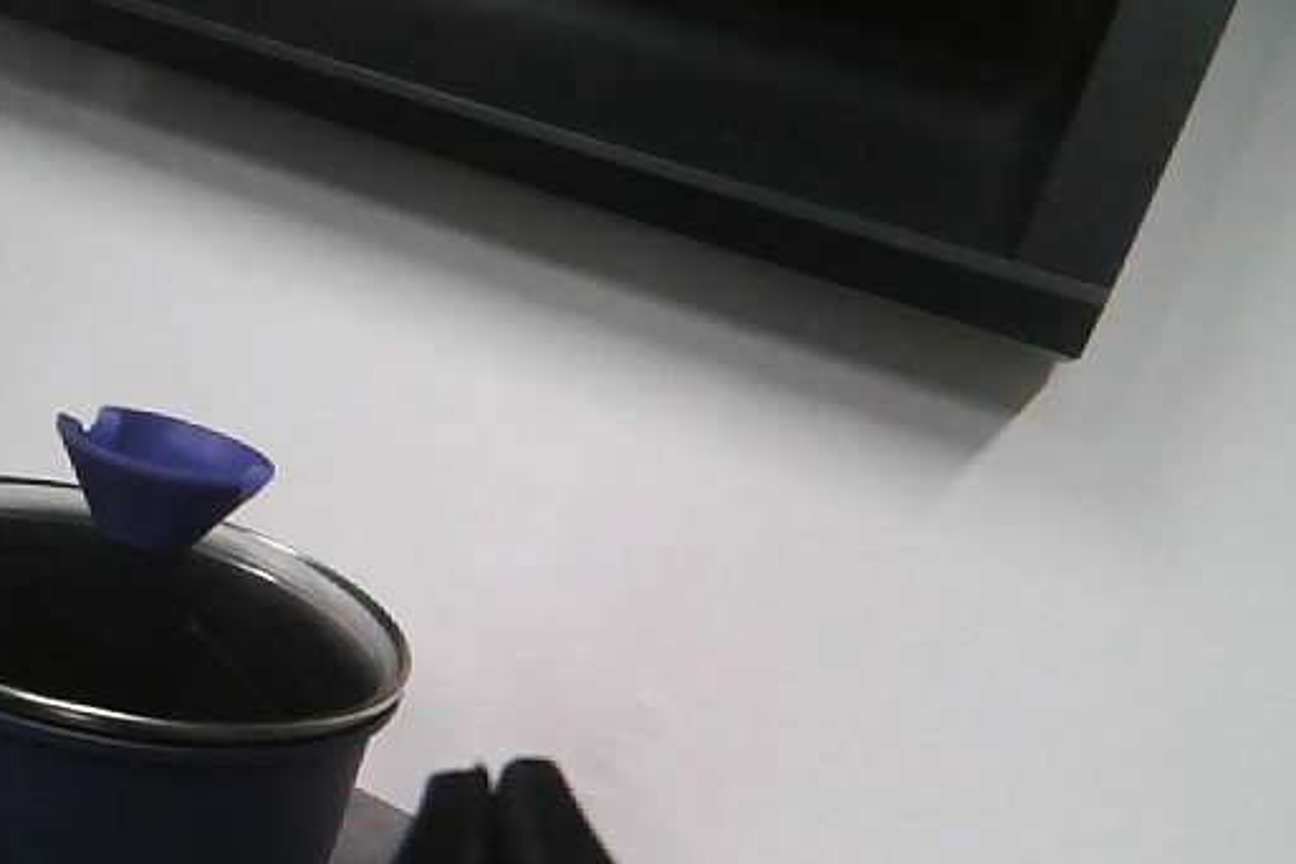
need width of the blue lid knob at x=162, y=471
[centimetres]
4.9 cm
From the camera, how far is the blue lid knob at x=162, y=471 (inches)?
13.3 in
